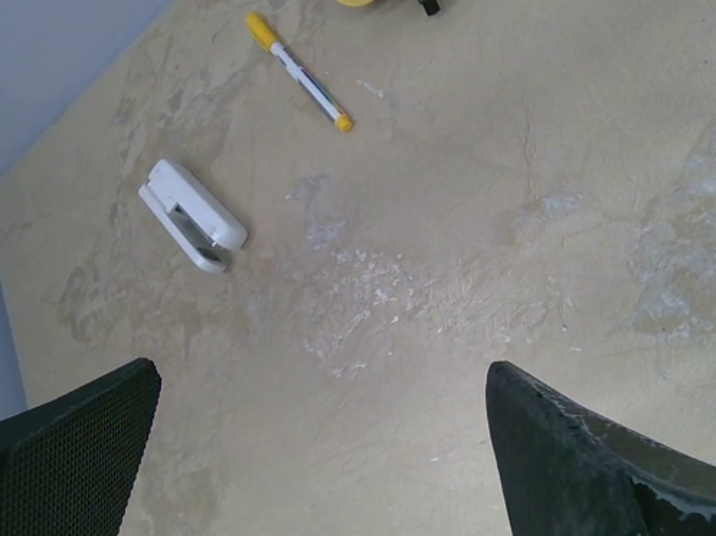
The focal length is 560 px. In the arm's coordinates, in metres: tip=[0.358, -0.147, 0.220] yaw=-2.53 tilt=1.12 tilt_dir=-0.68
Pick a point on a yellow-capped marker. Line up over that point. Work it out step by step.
Yellow-capped marker: pixel (261, 29)
Where the gripper would land: (508, 386)
Offset right in the image ≈ -0.167 m
Offset up in the image ≈ 0.275 m
Image right, in the arm's axes = (cos(yaw), sin(yaw)) = (cos(-2.53), sin(-2.53)) = (-0.819, -0.574)
Image up, in the arm's axes = (-sin(yaw), cos(yaw)) = (0.574, -0.819)
Move = offset right × image right + offset up × image up = -0.167 × (-0.819, -0.574) + 0.275 × (0.574, -0.819) = (0.295, -0.129) m
Target = tip + move = (0.358, -0.147) + (0.295, -0.129) = (0.653, -0.276) m
Length of the move = √(0.295² + (-0.129)²) = 0.322 m
Lined up already (within 0.02 m)? 0.322 ≥ 0.02, so no
